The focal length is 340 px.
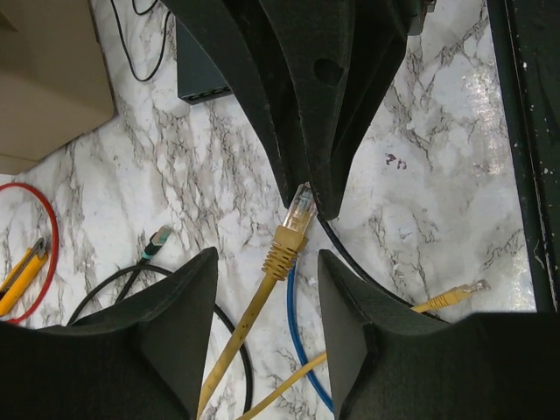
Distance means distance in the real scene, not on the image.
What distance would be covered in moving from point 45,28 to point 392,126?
0.37m

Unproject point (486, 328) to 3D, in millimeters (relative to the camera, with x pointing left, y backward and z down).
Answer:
(-20, -33, 11)

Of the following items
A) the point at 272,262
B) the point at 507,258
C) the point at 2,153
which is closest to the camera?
the point at 272,262

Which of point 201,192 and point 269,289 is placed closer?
point 269,289

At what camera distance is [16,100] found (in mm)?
334

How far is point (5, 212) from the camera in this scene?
497 millimetres

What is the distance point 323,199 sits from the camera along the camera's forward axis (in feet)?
0.47

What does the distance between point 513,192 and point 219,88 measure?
28.4cm

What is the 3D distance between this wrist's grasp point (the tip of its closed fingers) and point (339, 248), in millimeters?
170

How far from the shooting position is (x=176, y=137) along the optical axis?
0.39 meters

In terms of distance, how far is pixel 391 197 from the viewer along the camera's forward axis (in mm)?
304

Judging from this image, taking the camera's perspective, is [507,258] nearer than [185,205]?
Yes

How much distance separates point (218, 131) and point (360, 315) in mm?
329

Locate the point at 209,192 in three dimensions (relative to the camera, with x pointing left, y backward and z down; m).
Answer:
(0.079, -0.372, -0.023)

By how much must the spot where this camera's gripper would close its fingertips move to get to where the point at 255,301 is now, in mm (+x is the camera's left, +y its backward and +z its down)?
(5, -4, 20)

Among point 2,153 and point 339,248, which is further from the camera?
point 2,153

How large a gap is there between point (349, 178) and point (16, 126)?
36.6 cm

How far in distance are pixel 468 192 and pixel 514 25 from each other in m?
0.14

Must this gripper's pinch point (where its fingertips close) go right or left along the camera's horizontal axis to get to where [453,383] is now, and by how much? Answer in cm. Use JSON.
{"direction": "right", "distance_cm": 2.7}

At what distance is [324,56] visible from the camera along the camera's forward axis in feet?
0.28

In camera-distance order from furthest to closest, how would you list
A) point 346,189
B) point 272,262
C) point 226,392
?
point 226,392
point 346,189
point 272,262

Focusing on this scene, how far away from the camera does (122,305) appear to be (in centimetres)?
8.6

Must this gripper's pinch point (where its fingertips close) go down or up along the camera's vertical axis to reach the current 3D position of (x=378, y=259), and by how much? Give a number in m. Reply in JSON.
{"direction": "down", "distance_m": 0.021}

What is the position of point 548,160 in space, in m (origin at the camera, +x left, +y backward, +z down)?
(-0.207, -0.265, -0.042)

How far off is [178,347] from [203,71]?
1.074ft

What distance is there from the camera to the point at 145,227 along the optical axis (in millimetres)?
400

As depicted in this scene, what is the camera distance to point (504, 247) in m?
0.27
